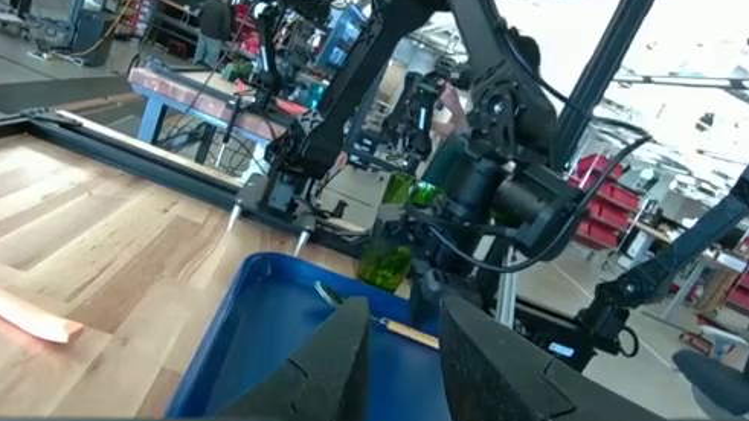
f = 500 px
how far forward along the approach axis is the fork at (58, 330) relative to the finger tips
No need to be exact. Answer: 0.21 metres
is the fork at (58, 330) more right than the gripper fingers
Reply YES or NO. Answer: NO
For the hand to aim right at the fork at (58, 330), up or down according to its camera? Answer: down
